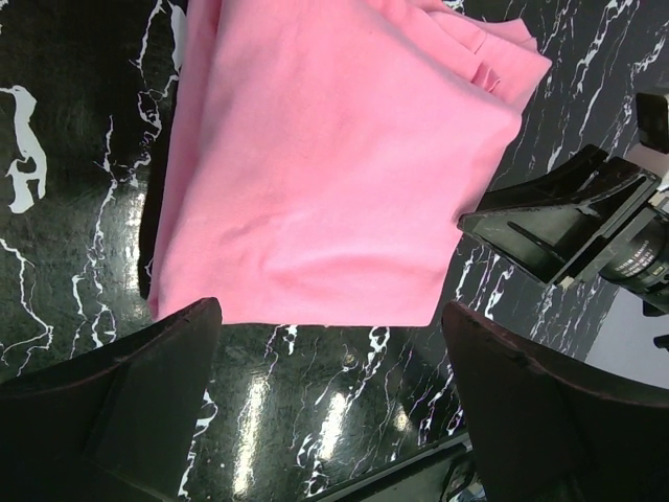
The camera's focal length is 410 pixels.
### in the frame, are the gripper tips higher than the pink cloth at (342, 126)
no

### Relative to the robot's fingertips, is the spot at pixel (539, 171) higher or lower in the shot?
higher

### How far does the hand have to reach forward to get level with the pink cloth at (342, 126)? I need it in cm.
11.0 centimetres

